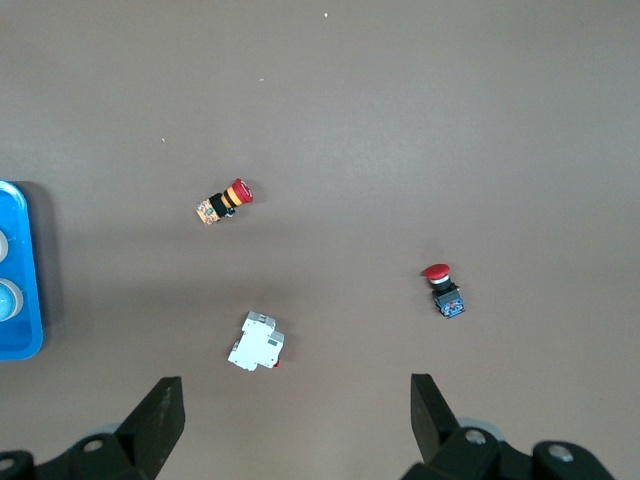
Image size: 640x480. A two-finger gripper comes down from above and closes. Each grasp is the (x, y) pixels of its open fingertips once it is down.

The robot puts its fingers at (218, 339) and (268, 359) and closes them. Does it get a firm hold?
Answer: No

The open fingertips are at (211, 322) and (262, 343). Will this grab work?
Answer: No

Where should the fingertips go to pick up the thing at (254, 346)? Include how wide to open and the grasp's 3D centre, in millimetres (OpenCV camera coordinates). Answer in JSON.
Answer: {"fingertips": [[236, 330], [286, 350]], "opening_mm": 84, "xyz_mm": [-94, 154, 604]}

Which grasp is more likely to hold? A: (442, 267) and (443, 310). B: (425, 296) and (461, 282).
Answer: B

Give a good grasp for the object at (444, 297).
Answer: [[425, 295], [460, 281]]

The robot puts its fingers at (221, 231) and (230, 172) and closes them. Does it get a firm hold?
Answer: Yes

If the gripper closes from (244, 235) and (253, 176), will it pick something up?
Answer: No

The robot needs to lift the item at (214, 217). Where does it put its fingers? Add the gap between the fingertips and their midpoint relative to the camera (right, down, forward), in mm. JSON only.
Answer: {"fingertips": [[216, 186], [238, 220]], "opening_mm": 58, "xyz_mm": [-140, -56, 571]}

